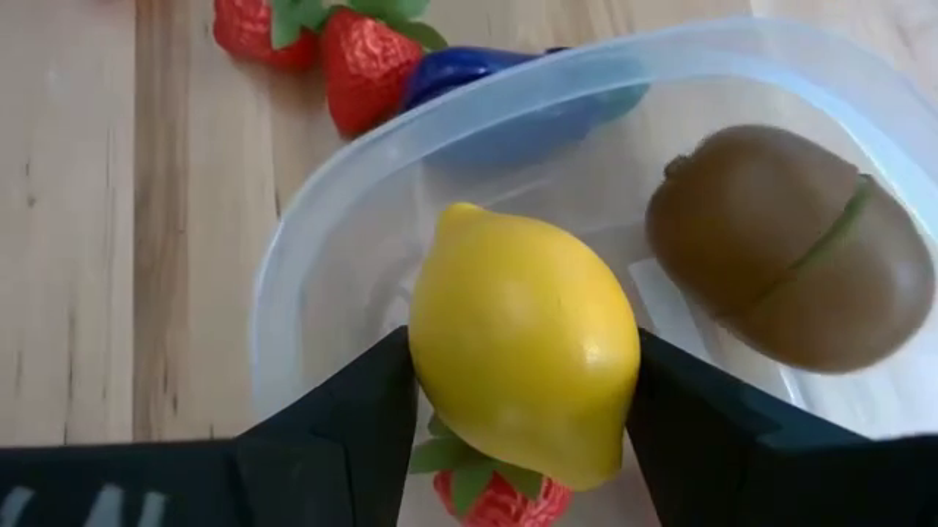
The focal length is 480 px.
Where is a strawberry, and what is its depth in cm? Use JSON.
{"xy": [373, 56], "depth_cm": 13.6}
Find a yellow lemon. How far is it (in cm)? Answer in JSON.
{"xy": [525, 331], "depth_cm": 7.4}
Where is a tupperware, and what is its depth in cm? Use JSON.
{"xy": [737, 70], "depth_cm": 17.1}
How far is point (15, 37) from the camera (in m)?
0.159
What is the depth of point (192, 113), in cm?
15.6
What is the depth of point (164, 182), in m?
0.150
